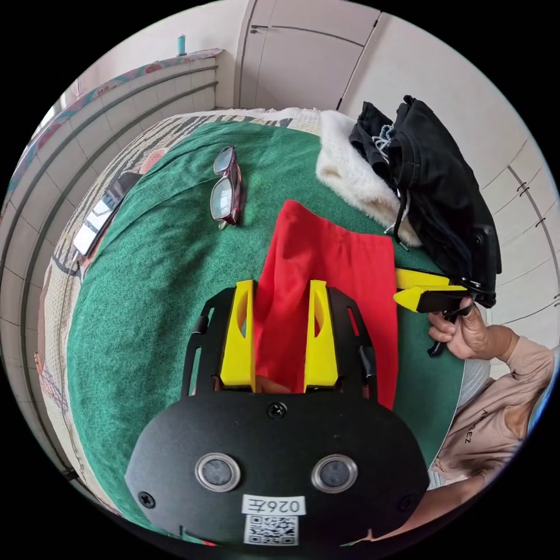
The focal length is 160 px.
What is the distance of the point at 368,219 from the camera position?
23.8 centimetres

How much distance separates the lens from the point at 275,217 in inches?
8.29

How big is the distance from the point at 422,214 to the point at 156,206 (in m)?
0.40

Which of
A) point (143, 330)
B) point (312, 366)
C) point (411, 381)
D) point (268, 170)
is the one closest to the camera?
point (312, 366)

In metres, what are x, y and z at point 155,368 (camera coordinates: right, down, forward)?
(-0.139, 0.092, 0.133)

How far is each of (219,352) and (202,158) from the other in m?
0.30

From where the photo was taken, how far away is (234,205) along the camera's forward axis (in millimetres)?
197

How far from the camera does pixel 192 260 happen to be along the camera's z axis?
17.8cm

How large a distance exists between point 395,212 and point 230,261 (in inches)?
9.93

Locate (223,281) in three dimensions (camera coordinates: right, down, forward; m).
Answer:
(-0.068, -0.004, 0.180)

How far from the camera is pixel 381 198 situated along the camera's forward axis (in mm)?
190

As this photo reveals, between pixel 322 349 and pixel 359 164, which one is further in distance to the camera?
pixel 359 164

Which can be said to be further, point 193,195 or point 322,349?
point 193,195

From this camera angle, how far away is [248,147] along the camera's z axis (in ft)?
0.80

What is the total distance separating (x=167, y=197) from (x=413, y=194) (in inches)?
14.03

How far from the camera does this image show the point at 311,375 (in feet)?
0.21

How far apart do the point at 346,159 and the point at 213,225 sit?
0.22m

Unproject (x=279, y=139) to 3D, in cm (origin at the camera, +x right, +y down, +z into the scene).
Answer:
(-0.5, -30.6, 26.5)

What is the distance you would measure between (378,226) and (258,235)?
0.658ft

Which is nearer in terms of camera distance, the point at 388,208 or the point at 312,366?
the point at 312,366

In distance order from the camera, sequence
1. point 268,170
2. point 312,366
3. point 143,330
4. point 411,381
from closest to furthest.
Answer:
1. point 312,366
2. point 143,330
3. point 411,381
4. point 268,170

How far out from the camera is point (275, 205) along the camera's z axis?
0.22 m

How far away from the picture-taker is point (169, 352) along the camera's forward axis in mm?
145
